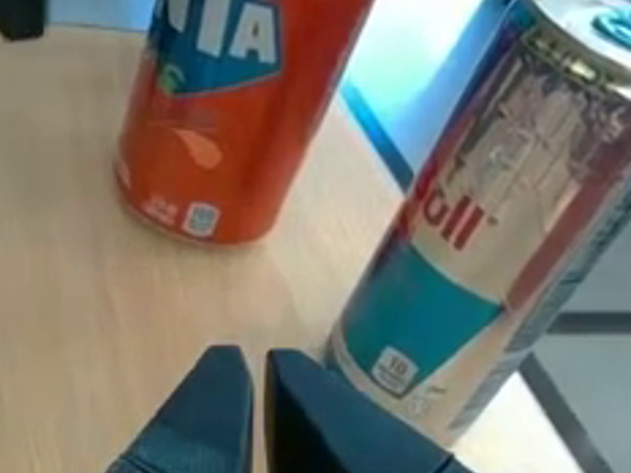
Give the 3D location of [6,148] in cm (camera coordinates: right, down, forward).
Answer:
(-11.5, -3.3, 31.9)

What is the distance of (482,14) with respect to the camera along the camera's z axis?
11.432 ft

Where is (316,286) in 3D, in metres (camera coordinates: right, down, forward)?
(-0.001, 0.018, 0.320)

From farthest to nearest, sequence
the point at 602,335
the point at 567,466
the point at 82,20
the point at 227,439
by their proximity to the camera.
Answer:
the point at 82,20 > the point at 602,335 > the point at 567,466 > the point at 227,439

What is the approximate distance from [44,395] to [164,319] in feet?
0.168

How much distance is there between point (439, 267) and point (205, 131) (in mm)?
93

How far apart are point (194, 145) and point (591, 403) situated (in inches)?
70.55

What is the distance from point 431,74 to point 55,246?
8.965 ft

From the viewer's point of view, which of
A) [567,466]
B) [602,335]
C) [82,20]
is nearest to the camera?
[567,466]

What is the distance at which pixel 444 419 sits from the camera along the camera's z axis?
26.4 centimetres

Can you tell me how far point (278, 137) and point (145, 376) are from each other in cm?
9.0

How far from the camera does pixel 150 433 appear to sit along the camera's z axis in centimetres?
7.9

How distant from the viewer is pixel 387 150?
8.050ft

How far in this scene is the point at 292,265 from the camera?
32.5 cm

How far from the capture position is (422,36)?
314.5 cm

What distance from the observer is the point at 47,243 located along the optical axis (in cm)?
28.9

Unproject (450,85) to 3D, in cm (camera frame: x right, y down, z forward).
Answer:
(41.6, -48.0, 290.6)

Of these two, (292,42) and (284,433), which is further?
(292,42)

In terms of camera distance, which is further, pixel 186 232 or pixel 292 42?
pixel 186 232

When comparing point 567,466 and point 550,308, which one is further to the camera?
point 567,466

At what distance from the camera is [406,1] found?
3344 mm

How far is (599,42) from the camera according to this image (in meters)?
0.206

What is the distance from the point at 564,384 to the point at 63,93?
68.79 inches
